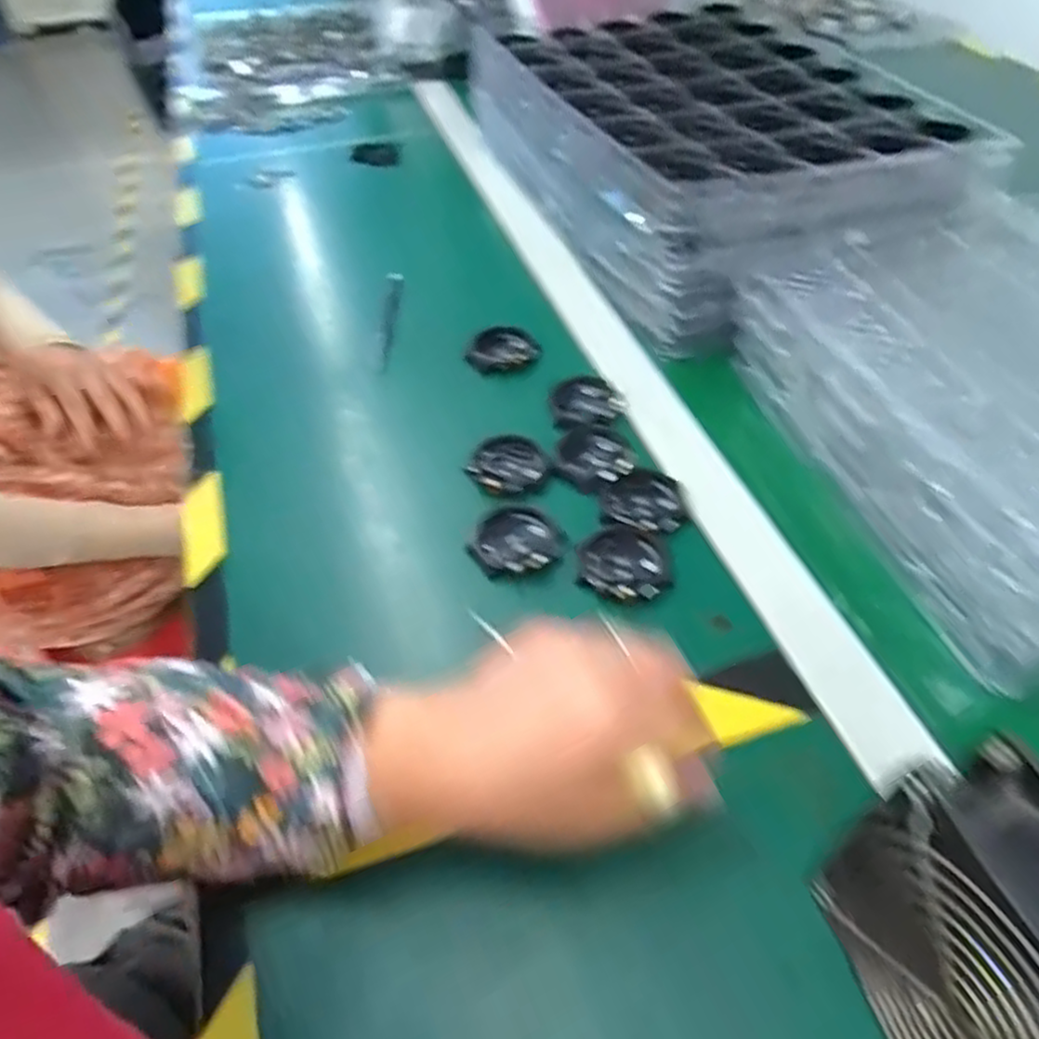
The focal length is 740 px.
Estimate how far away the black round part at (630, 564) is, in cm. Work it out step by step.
Endpoints: (577, 566), (671, 566)
Real size ≈ 5.4 cm
Size in pixels = 671 - 577 = 94 px
Distance = focal length × real size / size in pixels = 740 × 5.4 / 94 = 42.5 cm
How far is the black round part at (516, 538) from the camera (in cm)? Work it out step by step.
Endpoints: (466, 545), (565, 545)
Real size ≈ 5.9 cm
Size in pixels = 565 - 466 = 99 px
Distance = focal length × real size / size in pixels = 740 × 5.9 / 99 = 44.1 cm
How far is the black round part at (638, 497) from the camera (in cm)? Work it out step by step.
Endpoints: (598, 500), (685, 500)
Real size ≈ 5.4 cm
Size in pixels = 685 - 598 = 87 px
Distance = focal length × real size / size in pixels = 740 × 5.4 / 87 = 45.9 cm
